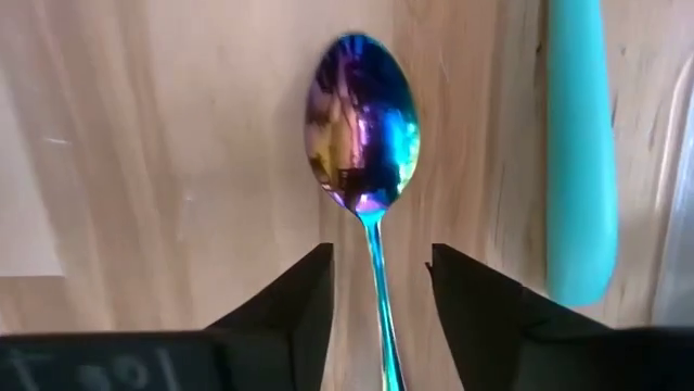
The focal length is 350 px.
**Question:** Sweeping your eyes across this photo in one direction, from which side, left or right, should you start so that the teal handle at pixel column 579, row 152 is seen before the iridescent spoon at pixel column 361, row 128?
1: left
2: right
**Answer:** 2

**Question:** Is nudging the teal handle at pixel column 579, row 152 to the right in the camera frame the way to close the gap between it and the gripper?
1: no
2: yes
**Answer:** 1

